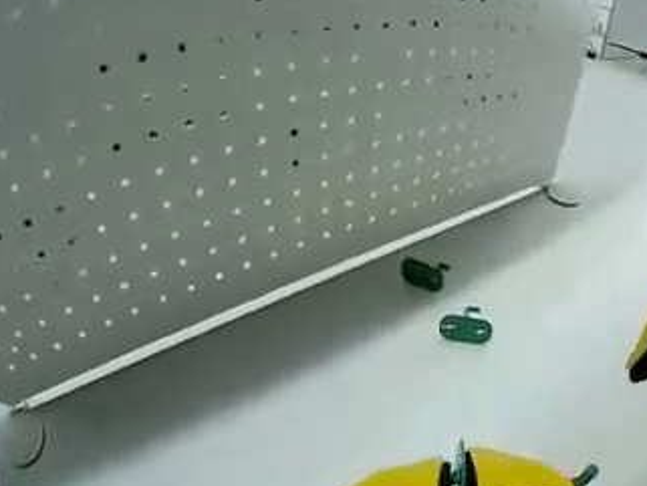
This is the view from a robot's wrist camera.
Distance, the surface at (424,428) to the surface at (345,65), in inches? 10.7in.
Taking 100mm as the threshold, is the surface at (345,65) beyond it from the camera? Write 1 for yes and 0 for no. 1
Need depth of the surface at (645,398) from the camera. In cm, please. 26.5cm.
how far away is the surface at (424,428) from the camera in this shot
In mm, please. 280mm.
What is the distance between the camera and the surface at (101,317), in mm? 304mm.
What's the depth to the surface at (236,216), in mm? 328mm.
